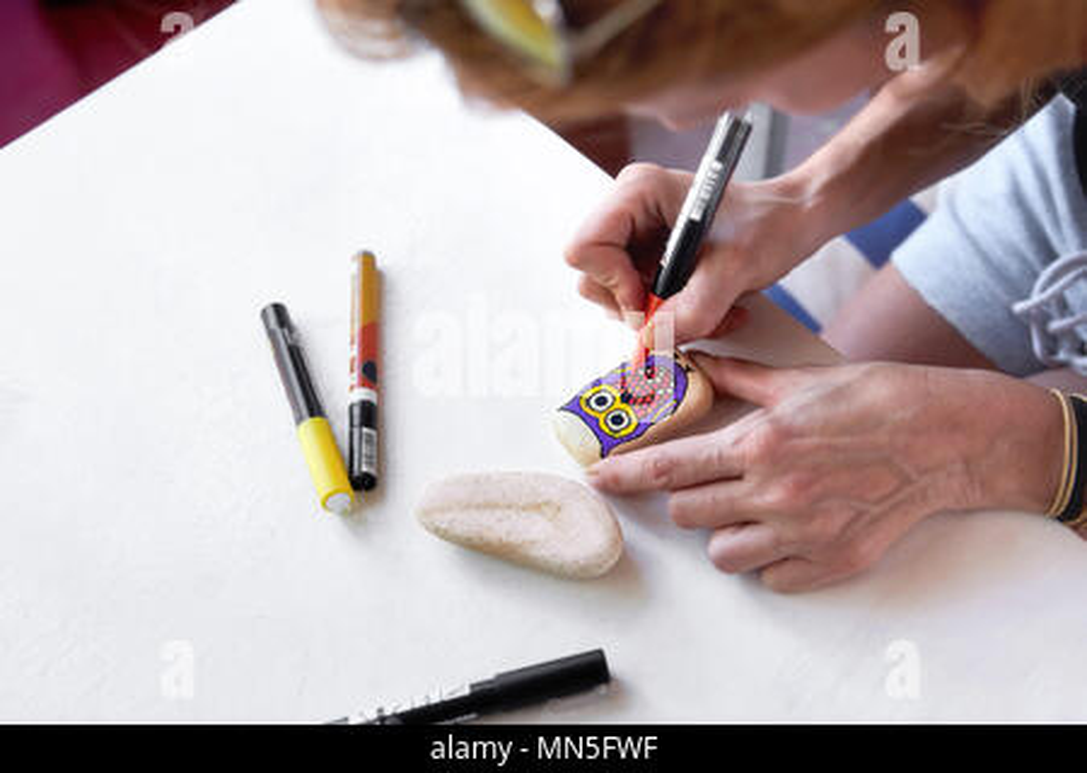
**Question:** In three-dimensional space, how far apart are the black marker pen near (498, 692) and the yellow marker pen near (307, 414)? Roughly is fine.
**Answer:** About 8 inches apart.

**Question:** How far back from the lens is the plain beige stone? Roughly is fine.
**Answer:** I'd estimate 31 inches.

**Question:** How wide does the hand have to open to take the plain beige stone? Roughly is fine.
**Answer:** About 2 inches.

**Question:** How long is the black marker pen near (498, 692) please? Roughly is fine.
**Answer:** I'd put the black marker pen near (498, 692) at 5 inches.

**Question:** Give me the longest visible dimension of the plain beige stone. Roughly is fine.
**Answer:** Around 4 inches, longest side.

